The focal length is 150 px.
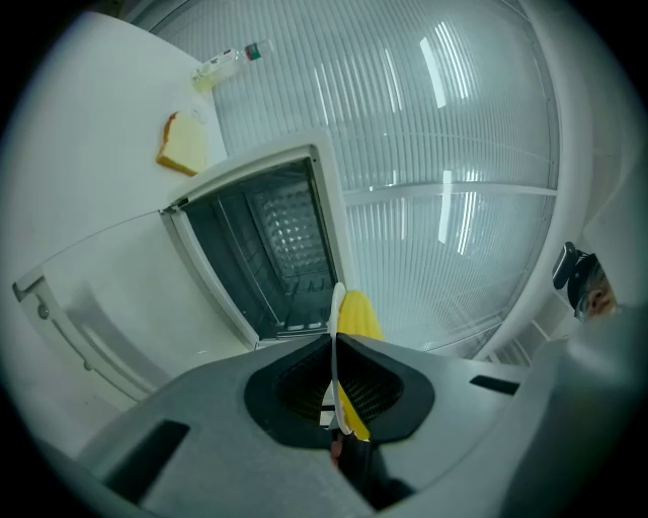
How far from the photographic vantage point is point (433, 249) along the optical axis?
0.512m

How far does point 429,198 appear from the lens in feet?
1.385

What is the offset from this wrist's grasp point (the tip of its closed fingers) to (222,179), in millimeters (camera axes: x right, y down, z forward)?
(-143, -155, 48)

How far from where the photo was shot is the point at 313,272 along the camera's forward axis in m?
0.498

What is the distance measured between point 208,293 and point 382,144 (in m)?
0.547

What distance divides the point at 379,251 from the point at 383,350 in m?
0.472

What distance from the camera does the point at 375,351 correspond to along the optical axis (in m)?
0.076

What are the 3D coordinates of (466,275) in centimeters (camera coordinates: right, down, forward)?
(64.0, 7.6, 57.2)

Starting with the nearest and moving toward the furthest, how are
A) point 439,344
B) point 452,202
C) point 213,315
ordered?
point 213,315 → point 452,202 → point 439,344

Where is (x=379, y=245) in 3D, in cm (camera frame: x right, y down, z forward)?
(17.1, -4.8, 50.7)

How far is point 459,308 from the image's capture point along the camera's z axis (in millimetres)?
676

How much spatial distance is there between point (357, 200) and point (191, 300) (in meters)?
0.455

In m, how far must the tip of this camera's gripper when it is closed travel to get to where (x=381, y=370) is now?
0.051

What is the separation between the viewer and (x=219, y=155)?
1.060ft

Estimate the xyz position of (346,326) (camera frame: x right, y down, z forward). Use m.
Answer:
(0.015, 0.055, 0.119)

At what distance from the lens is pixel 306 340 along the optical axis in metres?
0.094

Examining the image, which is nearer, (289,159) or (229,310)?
(289,159)

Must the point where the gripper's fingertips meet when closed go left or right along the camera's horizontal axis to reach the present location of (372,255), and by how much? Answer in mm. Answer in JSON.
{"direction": "right", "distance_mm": 144}

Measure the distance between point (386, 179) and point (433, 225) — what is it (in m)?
0.238

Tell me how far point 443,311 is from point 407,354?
862 mm

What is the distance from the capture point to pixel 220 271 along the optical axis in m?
0.262

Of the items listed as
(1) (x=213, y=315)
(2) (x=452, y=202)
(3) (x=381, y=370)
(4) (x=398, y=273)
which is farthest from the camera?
(4) (x=398, y=273)

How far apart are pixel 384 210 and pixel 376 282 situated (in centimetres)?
27.9

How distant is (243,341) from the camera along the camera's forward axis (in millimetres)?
309

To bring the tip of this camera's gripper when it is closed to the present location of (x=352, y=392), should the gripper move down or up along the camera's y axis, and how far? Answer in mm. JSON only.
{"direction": "down", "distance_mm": 37}

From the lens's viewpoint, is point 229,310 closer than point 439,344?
Yes

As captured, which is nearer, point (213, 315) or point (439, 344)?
point (213, 315)
